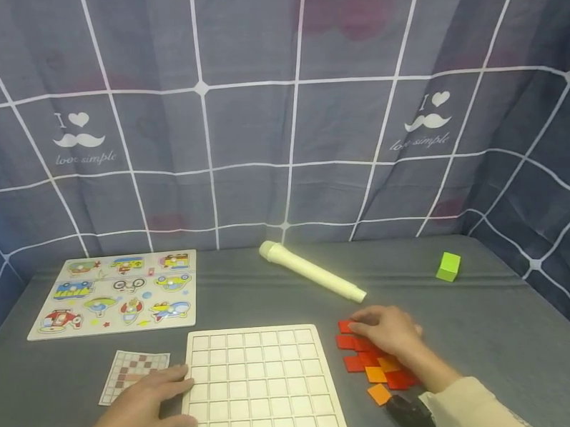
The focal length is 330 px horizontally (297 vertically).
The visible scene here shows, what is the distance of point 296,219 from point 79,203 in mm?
462

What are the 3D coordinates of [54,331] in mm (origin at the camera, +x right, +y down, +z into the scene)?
(-410, 236, 529)

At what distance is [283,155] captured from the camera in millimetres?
633

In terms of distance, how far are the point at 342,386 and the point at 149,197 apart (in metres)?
0.501

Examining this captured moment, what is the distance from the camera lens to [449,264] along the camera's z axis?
2.324ft

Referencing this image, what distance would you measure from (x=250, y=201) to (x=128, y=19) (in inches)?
15.85

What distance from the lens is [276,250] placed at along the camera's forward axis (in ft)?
2.341

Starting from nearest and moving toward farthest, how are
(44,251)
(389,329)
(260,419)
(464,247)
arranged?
(260,419) → (389,329) → (44,251) → (464,247)

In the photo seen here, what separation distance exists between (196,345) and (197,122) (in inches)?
16.72

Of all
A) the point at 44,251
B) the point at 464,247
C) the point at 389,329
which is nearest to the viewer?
the point at 389,329

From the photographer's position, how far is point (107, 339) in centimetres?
53.0

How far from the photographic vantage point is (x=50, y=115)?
51.4 centimetres

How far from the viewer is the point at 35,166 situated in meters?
0.542

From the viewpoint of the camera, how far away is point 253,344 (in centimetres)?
54.7

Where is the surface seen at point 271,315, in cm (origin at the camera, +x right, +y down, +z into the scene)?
(-2.5, 20.6, 60.1)

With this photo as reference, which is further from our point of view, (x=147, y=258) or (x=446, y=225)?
(x=446, y=225)

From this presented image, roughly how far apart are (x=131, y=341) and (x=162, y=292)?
11.8 centimetres

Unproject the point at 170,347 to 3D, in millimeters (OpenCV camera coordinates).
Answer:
(-190, 251, 526)

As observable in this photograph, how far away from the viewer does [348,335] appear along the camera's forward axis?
0.581 m

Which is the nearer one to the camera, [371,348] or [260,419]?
[260,419]

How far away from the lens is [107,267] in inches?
26.30

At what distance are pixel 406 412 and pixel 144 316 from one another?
0.433 metres

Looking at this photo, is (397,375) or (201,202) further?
(201,202)
